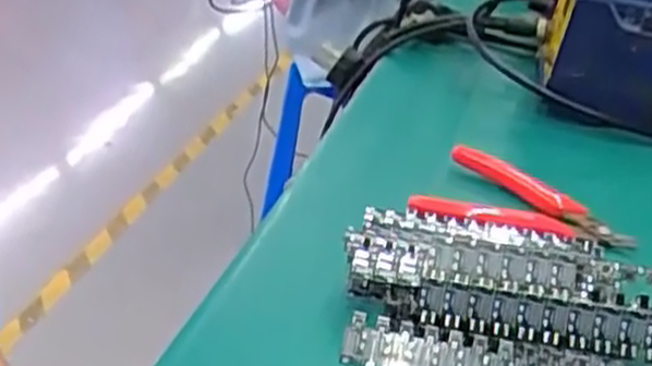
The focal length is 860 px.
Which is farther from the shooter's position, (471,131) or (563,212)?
(471,131)

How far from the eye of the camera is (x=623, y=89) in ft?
2.066

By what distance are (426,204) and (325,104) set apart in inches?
37.94

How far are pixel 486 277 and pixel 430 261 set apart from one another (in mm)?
26

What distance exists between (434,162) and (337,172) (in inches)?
4.65

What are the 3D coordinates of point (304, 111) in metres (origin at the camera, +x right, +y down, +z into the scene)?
(-0.038, -0.126, 1.521)

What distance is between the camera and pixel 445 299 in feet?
1.285

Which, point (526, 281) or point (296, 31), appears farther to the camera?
point (296, 31)

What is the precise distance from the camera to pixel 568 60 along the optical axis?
0.620 metres

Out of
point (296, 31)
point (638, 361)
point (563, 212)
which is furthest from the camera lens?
point (296, 31)

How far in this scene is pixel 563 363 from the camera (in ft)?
1.253

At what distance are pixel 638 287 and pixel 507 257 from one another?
0.062 m

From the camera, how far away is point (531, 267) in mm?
388

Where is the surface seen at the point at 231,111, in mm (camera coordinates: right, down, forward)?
(-251, -190, 2286)

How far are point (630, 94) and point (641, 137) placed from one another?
0.107 ft

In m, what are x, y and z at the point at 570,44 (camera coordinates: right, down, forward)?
(0.172, -0.097, 0.611)

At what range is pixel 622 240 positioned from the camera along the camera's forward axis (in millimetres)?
483

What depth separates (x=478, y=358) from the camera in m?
0.386

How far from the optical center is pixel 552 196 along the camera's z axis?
1.685 ft

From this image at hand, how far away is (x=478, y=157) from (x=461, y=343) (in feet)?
0.583

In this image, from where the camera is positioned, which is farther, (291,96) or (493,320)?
(291,96)

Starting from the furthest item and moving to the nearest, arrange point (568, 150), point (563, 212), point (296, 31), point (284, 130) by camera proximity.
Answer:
1. point (284, 130)
2. point (296, 31)
3. point (568, 150)
4. point (563, 212)

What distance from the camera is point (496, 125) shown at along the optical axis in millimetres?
635
